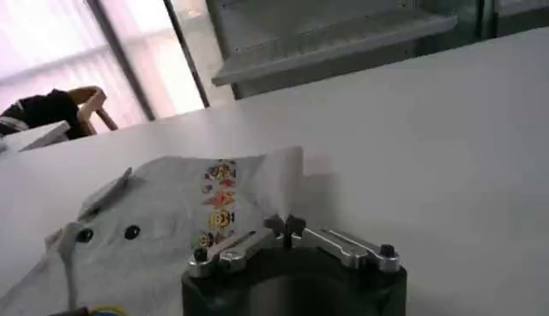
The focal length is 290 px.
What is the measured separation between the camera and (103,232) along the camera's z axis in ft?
1.025

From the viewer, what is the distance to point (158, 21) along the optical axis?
63.02 inches

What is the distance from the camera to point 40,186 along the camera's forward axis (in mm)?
481

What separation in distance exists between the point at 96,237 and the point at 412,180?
333 mm

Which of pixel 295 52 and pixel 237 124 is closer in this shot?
pixel 237 124

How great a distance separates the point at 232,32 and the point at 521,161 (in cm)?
137.9

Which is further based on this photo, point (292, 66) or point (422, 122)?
point (292, 66)

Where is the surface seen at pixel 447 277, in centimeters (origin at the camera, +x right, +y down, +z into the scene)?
(10.8, 7.3, 18.0)

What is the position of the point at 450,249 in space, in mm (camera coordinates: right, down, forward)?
(120, 60, 195)

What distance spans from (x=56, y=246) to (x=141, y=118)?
72.77 inches

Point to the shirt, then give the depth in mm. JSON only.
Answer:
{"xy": [164, 206], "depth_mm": 322}

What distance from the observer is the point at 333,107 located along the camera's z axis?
1.462ft

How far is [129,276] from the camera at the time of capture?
0.249 m

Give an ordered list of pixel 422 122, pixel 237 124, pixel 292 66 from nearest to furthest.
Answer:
pixel 422 122 → pixel 237 124 → pixel 292 66

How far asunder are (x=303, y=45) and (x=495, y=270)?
1157 millimetres

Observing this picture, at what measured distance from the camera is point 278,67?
42.30 inches

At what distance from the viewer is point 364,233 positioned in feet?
0.742

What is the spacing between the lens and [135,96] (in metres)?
1.846
